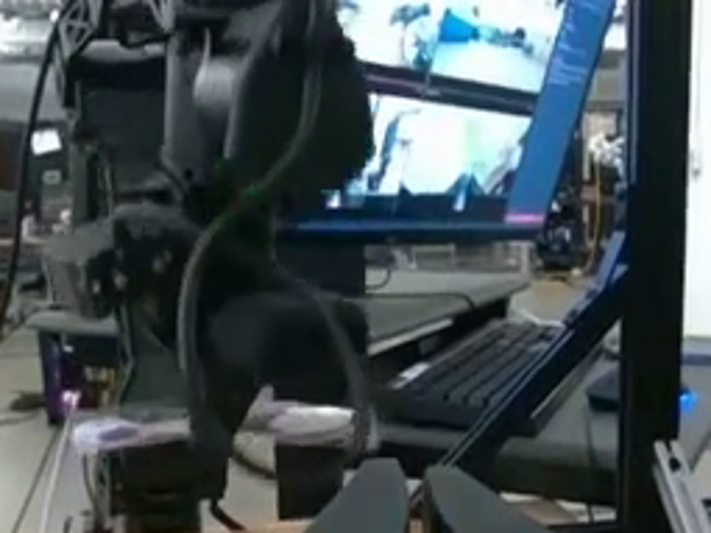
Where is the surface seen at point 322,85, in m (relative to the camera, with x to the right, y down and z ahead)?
(-0.014, -0.070, 0.362)

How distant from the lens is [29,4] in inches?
198.17

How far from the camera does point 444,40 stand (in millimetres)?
1077

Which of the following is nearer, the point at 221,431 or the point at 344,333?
the point at 344,333

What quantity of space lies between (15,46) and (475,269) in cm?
445.7

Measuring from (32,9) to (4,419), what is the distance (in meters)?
2.308

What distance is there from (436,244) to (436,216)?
4.4cm

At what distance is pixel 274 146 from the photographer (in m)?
0.361

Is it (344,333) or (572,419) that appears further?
(572,419)

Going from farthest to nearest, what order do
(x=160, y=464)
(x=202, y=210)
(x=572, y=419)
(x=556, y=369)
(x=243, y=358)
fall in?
(x=572, y=419) → (x=556, y=369) → (x=160, y=464) → (x=202, y=210) → (x=243, y=358)

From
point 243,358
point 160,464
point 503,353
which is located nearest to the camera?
point 243,358

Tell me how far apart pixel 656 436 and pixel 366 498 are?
2.015 ft

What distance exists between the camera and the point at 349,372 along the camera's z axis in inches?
15.73

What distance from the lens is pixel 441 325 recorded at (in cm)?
109.6

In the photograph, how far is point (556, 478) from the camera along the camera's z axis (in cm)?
79.4

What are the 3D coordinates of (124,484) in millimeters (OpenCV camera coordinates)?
(-155, 146, 590)

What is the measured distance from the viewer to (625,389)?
662 millimetres

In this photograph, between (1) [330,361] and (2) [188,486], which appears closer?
(1) [330,361]

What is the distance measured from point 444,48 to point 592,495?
0.552 meters

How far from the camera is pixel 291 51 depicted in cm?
35.7

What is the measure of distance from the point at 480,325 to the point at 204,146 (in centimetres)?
82.5

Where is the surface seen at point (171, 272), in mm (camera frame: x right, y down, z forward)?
(-85, 3, 416)

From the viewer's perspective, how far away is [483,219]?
4.136 feet
